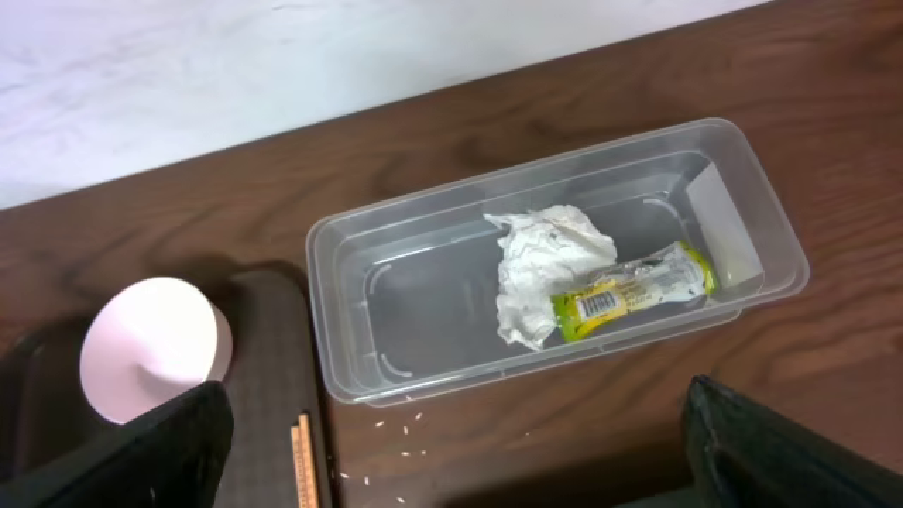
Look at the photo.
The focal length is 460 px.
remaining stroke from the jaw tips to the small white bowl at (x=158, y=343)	268 mm
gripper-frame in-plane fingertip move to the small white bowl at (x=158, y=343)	265 mm left, then 176 mm down
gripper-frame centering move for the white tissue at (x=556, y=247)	88 mm right, then 83 mm down
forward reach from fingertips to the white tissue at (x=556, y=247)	275 mm
